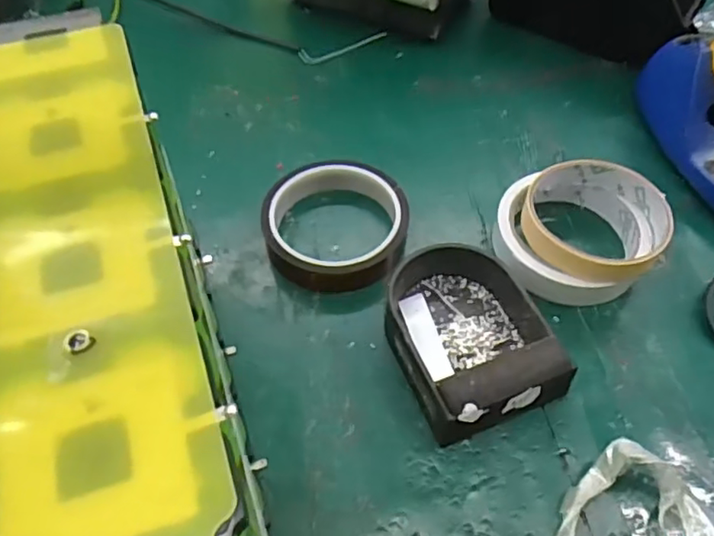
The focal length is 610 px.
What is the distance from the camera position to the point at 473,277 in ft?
1.192

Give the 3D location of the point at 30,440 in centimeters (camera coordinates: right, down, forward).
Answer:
(-9.1, 4.8, 17.2)

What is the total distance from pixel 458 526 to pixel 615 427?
3.95 inches

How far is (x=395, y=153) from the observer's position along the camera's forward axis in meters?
0.443

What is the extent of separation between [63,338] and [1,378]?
0.066 feet

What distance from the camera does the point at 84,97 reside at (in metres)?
0.261

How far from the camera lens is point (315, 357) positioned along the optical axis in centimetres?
34.6

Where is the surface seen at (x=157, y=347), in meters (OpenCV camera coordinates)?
(-0.062, 0.025, 0.190)

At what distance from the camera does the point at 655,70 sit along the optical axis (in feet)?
1.440

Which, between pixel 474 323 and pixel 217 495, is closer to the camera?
pixel 217 495

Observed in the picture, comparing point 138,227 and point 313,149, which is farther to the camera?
point 313,149

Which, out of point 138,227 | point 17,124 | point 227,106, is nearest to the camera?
point 138,227

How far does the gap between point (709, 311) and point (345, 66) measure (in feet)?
1.066

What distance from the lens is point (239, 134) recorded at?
452 millimetres

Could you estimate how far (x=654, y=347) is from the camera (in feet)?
1.139

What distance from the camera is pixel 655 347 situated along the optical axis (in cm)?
34.7

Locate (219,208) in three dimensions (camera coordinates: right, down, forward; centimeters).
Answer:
(-9.2, -3.9, 40.8)

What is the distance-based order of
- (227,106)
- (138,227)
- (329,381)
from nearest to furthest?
(138,227) < (329,381) < (227,106)

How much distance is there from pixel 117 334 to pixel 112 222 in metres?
0.048

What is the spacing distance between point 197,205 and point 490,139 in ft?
0.709

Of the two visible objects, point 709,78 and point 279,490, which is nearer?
point 279,490

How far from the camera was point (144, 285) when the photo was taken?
8.05 inches

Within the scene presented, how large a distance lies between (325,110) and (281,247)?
0.504 feet
